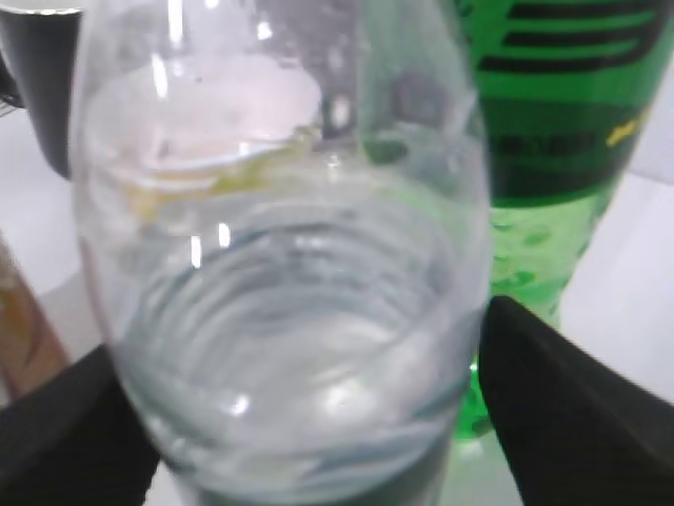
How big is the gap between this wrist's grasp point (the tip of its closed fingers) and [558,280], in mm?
57

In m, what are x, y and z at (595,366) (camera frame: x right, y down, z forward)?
(0.043, 0.022, 0.088)

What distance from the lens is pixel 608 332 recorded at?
183 millimetres

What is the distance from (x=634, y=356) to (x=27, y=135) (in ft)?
1.064

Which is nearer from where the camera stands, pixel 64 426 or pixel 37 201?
pixel 64 426

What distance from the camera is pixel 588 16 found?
8.0cm

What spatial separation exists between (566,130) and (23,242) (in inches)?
9.17

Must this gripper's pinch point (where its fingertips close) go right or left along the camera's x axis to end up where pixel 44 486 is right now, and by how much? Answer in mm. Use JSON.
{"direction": "left", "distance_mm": 37}

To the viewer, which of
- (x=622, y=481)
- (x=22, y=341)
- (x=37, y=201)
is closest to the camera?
(x=622, y=481)

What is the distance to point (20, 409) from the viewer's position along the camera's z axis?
7.8cm

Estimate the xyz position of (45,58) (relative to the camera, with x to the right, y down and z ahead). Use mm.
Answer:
(-128, -77, 228)

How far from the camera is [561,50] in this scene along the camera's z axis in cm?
8.3

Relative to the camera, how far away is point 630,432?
0.224 feet

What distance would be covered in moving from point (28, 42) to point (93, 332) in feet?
0.426

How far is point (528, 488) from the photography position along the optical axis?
9.8cm

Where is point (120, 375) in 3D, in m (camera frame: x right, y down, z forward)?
(-0.038, 0.025, 0.091)

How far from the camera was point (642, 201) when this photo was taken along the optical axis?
238 millimetres

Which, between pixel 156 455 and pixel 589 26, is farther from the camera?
pixel 156 455

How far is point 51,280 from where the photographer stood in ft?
0.712

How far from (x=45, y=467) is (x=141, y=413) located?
32 mm

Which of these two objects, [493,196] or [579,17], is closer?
[579,17]

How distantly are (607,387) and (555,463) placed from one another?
0.016 metres

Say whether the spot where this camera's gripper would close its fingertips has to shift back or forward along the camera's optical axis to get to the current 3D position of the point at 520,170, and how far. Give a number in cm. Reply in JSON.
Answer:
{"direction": "back", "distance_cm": 2.3}

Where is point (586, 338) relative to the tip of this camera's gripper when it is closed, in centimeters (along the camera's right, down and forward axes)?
(8.7, 1.1, 6.0)

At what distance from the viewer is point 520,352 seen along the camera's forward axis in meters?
0.098

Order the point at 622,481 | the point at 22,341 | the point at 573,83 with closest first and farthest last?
1. the point at 622,481
2. the point at 573,83
3. the point at 22,341

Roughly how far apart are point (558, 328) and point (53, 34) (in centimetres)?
23.4
